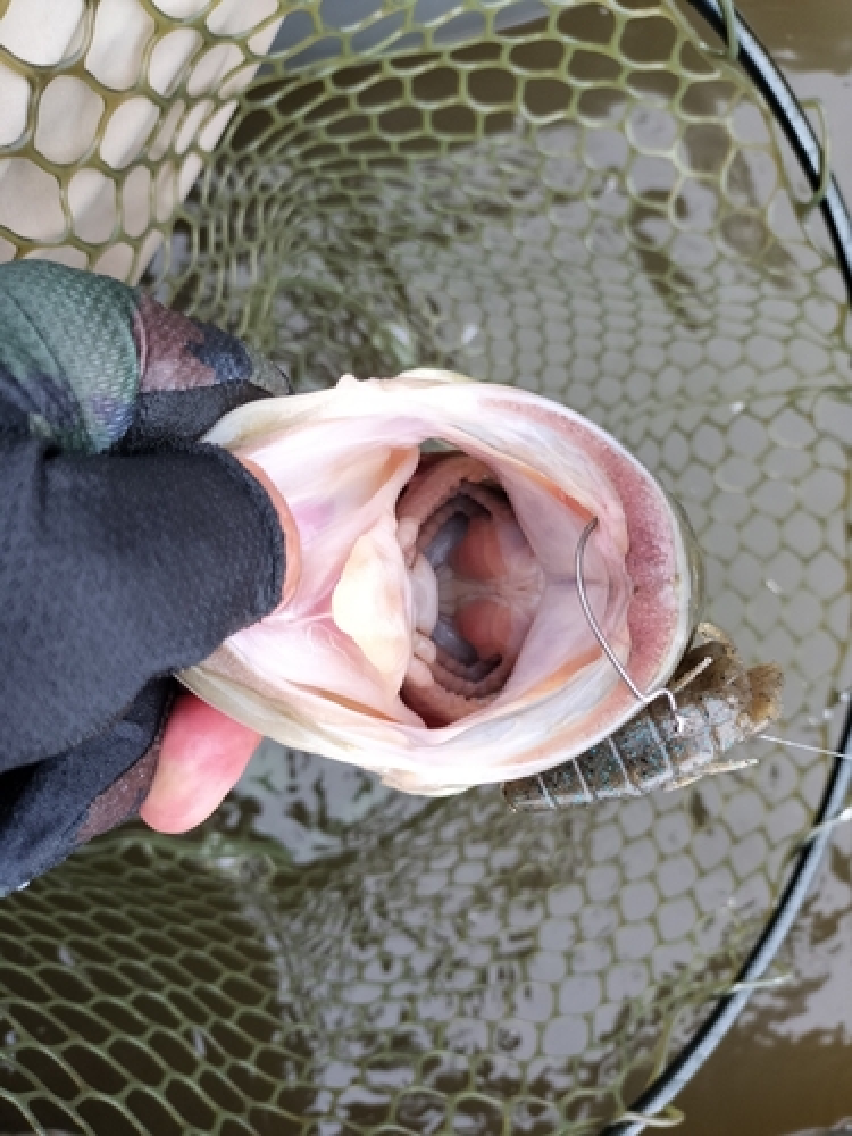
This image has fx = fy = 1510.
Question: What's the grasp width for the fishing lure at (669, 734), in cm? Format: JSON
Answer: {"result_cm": 1.8}

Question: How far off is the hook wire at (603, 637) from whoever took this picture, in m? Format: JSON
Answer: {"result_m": 0.279}

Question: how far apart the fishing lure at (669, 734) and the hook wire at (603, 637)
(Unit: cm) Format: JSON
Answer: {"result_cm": 3.3}

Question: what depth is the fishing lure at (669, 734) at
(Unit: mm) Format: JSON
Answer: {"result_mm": 300}

